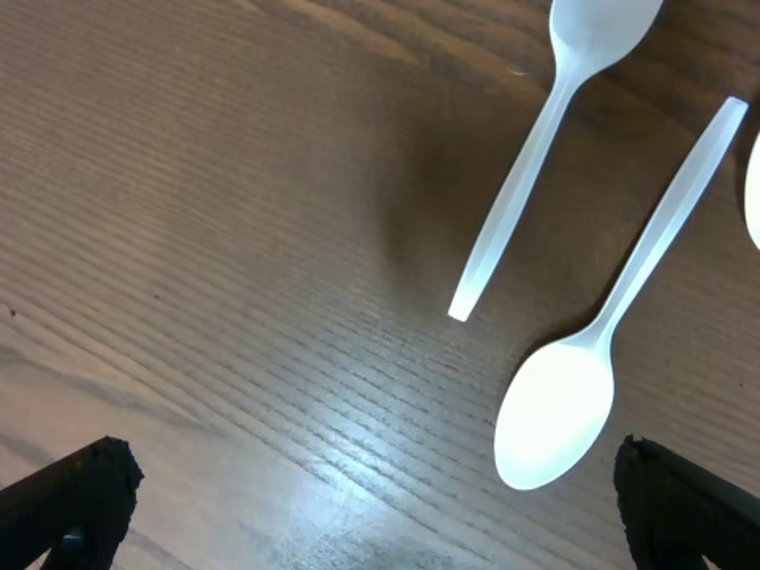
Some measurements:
Sideways, where's the white handle at pixel [687, 187] compared to the fingertips? Give it in millimetres. Reply in plain English. Lining my fingers up with the white handle at pixel [687, 187] takes a sideways move of 122 millimetres to the right.
How much farther forward along the tool axis is the white handle at pixel [687, 187] than the fingertips? Give it in millimetres. Reply in plain English. Projected onto the approach axis, the distance from the fingertips to the white handle at pixel [687, 187] comes to 121 millimetres.
As the gripper's camera sees it, which way, up or down, to aim at the white handle at pixel [687, 187]? Reply in plain English. For the jaws to point directly at the white handle at pixel [687, 187], the camera frame direction is up.
